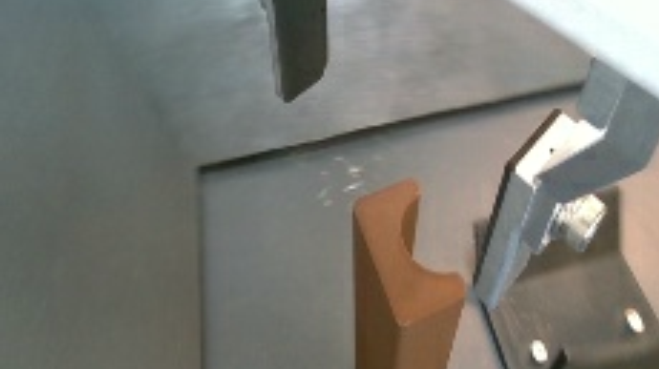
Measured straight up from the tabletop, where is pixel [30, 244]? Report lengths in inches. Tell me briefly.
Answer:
Pixel [30, 244] is 3.6 inches above the tabletop.
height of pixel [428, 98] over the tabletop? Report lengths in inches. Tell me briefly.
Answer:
Measured up from the tabletop, pixel [428, 98] is at 0.7 inches.
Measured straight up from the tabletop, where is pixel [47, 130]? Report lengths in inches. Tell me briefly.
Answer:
Relative to the tabletop, the height of pixel [47, 130] is 3.7 inches.
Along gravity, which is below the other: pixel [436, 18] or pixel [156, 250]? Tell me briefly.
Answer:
The one that's lower is pixel [156, 250].
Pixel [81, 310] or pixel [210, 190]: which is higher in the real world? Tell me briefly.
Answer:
Of pixel [81, 310] and pixel [210, 190], pixel [81, 310] is higher.
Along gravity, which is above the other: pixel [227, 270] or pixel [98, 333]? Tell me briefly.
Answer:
Of pixel [227, 270] and pixel [98, 333], pixel [98, 333] is higher.
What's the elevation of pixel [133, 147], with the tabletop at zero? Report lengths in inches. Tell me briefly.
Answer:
Relative to the tabletop, the height of pixel [133, 147] is 2.0 inches.
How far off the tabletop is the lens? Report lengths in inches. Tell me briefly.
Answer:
The lens's height over the tabletop is 11.4 inches.
